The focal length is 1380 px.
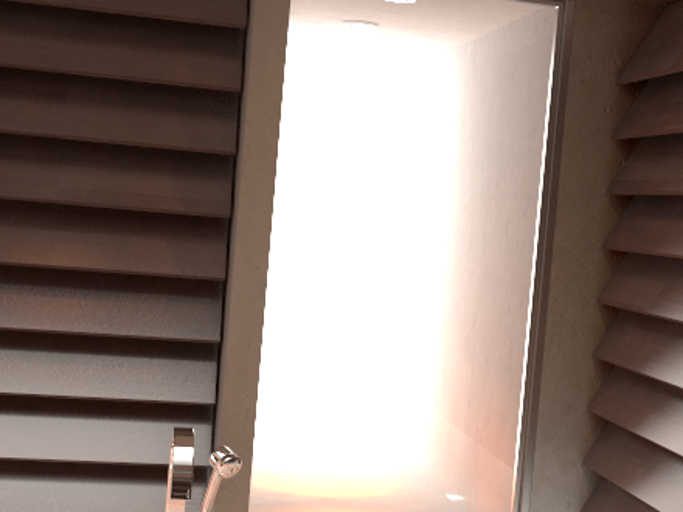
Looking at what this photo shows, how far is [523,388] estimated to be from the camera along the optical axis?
15.5 ft

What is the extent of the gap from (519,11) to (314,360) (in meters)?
1.37

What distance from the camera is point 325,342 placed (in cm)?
461

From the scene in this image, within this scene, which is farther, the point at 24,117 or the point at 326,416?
the point at 326,416

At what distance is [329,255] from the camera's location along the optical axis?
4598 mm

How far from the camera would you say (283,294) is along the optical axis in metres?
4.58

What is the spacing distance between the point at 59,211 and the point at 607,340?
184 centimetres

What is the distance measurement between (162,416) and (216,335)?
1.00 ft

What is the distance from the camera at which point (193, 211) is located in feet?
13.7

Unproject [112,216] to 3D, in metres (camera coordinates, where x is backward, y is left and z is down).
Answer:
(-4.22, 0.68, -0.12)

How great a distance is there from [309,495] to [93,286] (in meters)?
1.04

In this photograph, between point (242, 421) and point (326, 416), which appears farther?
point (326, 416)

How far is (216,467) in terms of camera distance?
2662mm

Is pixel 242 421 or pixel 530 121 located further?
pixel 530 121

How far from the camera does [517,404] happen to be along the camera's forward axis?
4714 millimetres

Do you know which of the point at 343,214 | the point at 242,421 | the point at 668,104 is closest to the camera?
the point at 242,421

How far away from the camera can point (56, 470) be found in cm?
422

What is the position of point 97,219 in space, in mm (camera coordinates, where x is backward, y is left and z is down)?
(-4207, 723, -108)

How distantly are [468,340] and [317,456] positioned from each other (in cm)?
64

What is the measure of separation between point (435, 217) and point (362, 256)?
0.28 meters

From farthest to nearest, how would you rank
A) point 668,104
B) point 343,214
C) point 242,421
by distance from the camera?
point 343,214, point 668,104, point 242,421

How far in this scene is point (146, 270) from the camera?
4156 mm

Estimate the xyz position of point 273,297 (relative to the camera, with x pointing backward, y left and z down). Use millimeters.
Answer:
(-4579, 219, 136)
